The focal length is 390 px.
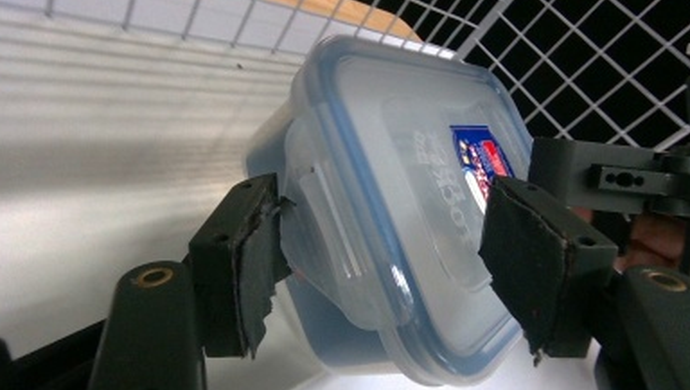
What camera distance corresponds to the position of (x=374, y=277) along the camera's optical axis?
8.6 cm

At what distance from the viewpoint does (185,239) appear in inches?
4.72

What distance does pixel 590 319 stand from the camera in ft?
0.213

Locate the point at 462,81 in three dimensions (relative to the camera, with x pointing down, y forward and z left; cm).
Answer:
(-4.6, 15.6, -4.8)

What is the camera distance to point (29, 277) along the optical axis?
0.091m

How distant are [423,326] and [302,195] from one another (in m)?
0.040

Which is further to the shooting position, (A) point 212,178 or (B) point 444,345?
(A) point 212,178

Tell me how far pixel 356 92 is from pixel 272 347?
0.084m

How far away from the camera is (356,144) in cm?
9.2

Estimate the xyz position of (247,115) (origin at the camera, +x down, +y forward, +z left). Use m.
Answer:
(-0.035, 0.172, 0.043)

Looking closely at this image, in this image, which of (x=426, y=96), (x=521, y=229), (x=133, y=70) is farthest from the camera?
(x=133, y=70)

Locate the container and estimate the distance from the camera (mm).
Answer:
(398, 173), 97 mm

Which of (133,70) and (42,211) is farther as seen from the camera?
(133,70)

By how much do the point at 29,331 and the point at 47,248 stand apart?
2.1cm

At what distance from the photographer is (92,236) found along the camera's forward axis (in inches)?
4.13

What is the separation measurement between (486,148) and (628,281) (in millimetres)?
87

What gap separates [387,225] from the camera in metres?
0.088

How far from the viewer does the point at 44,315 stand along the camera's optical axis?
0.089 m
